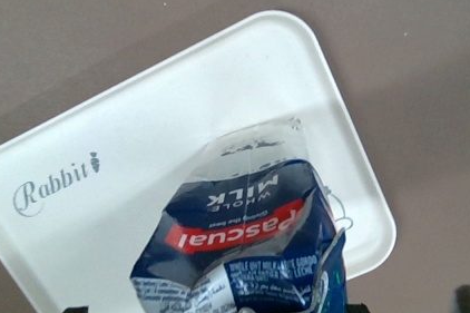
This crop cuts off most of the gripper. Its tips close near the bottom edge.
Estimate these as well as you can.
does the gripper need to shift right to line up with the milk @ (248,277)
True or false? true
